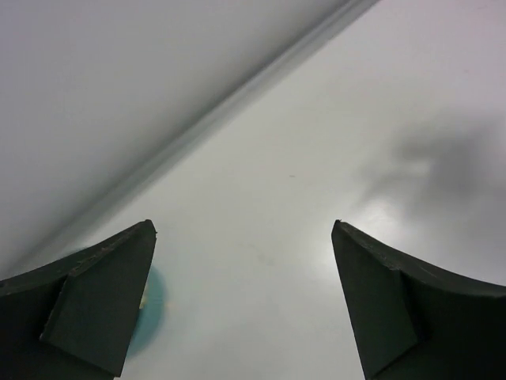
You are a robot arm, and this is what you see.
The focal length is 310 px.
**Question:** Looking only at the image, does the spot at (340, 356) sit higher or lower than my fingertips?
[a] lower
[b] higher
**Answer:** a

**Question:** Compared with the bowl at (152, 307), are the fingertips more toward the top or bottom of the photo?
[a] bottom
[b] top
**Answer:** b

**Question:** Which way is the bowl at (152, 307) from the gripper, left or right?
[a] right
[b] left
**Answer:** b

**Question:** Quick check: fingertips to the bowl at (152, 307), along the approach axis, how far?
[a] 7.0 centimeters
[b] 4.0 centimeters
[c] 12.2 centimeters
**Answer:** a

